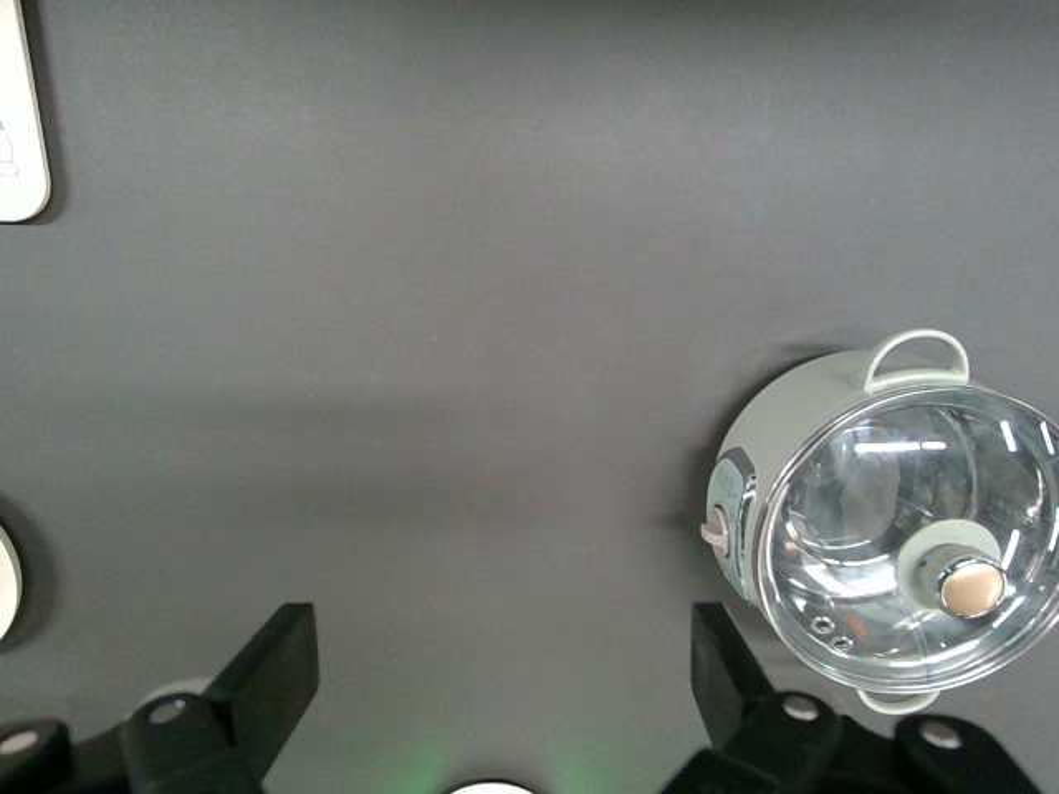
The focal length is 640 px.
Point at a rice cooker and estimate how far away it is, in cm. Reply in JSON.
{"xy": [884, 508], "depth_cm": 54.9}
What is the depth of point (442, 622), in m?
0.62
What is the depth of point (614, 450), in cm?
57.9
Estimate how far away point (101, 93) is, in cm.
50.9
